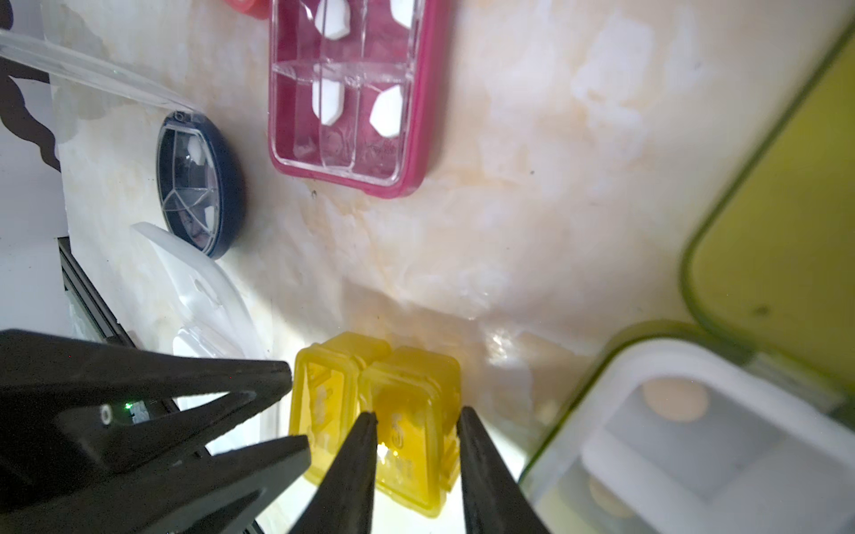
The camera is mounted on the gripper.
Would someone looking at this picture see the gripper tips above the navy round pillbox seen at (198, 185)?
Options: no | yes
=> no
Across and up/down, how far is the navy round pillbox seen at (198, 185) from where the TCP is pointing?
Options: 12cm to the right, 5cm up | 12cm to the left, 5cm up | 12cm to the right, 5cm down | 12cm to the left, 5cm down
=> 12cm to the left, 5cm up
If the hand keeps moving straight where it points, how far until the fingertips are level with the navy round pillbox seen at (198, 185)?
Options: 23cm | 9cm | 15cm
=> 9cm
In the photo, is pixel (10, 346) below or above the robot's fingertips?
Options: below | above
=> above
